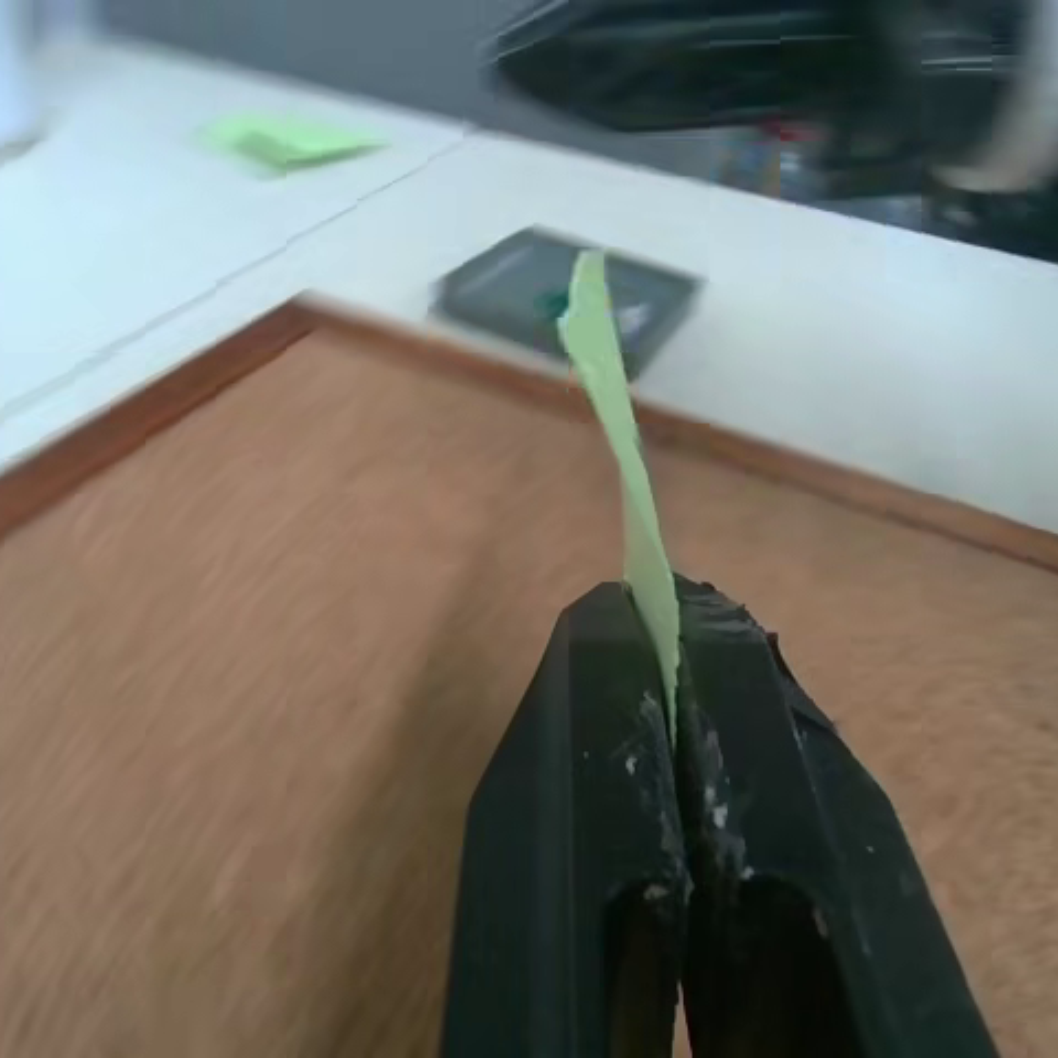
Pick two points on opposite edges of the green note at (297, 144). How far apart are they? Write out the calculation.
Physical size ~ 9.3 cm
Endpoints: (203, 138), (366, 150)
Size in pixels = sqrt((366 - 203)**2 + (150 - 138)**2) = 163 px
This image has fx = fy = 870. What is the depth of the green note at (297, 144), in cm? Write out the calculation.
Depth = focal length * physical size / size in pixels = 870 * 9.3 / 163 = 49.6 cm
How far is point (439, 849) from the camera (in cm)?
15.4
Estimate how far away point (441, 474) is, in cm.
24.4
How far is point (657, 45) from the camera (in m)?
0.179
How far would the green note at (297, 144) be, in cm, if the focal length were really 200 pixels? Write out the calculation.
Depth = focal length * physical size / size in pixels = 200 * 9.3 / 163 = 11.4 cm
